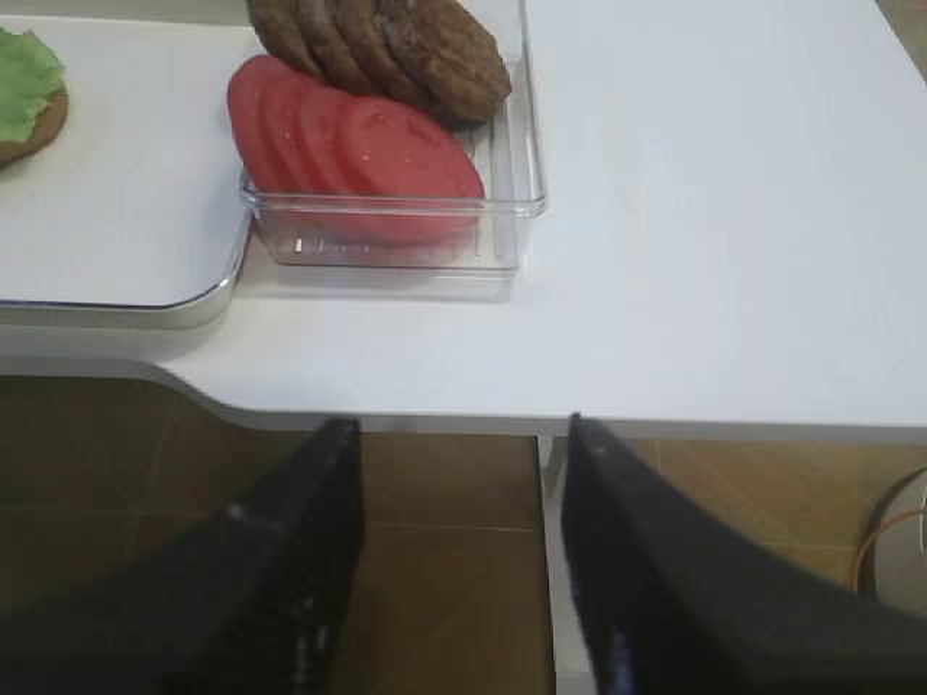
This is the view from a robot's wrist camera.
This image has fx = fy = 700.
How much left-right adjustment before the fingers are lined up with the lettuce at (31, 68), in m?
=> left: 0.232
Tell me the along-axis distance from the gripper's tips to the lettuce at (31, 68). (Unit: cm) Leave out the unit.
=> 30.9
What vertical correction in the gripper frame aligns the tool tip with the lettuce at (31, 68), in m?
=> up: 0.062
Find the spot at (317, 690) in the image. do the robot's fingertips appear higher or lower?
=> higher
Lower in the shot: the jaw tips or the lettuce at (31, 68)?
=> the jaw tips
